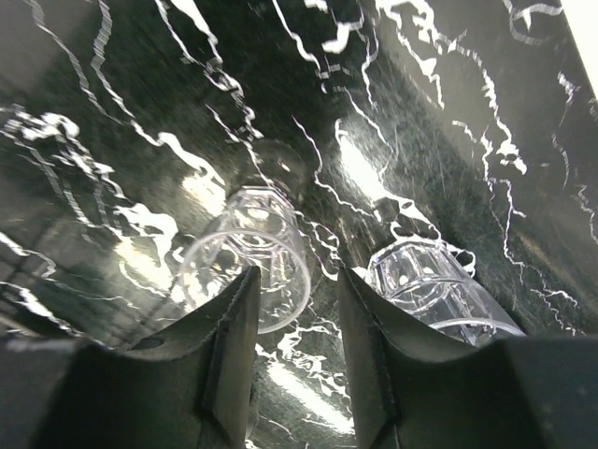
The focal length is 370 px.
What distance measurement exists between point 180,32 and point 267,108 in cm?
5.8

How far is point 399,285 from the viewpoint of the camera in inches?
8.74

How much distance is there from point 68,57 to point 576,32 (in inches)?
10.55

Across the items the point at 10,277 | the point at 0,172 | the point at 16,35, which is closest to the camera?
the point at 16,35

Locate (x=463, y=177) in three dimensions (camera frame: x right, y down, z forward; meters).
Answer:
(0.100, -0.032, 0.227)

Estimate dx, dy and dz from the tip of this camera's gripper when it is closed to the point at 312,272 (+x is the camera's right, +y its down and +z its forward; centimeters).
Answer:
(0.9, 1.2, 11.3)

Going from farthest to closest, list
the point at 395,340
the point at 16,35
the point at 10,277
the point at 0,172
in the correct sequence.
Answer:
the point at 10,277 > the point at 0,172 > the point at 16,35 > the point at 395,340

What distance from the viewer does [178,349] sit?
7.1 cm

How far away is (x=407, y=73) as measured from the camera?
0.650 ft

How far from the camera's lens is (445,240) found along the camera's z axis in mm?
250

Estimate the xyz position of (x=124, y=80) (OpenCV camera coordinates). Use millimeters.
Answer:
(-98, -81, 200)

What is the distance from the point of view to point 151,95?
0.667 feet

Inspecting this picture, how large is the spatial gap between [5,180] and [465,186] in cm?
29.0

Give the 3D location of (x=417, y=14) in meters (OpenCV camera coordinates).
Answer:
(0.058, -0.109, 0.185)

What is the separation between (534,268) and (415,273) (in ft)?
0.352

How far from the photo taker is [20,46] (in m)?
0.191

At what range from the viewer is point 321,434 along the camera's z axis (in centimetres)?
35.7

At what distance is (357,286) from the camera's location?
11.8 centimetres

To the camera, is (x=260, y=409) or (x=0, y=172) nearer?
(x=0, y=172)

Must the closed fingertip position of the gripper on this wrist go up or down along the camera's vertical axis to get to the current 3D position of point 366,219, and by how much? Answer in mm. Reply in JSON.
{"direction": "up", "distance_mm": 25}

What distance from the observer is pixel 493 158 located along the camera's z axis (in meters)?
0.221

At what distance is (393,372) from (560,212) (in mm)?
239

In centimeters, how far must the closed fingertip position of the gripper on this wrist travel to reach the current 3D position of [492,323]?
9.3

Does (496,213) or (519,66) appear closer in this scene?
(519,66)

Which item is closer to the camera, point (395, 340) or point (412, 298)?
point (395, 340)

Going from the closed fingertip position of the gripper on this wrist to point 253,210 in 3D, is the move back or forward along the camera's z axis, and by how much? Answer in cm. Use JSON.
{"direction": "forward", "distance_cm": 8.4}

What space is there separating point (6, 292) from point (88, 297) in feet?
0.198
